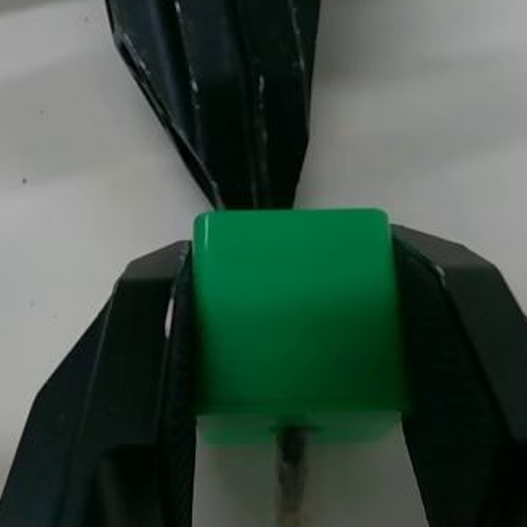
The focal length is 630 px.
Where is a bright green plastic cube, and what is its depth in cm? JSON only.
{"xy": [297, 285], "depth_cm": 8.2}
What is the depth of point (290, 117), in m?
0.097
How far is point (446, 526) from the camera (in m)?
0.069
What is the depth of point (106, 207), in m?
0.118
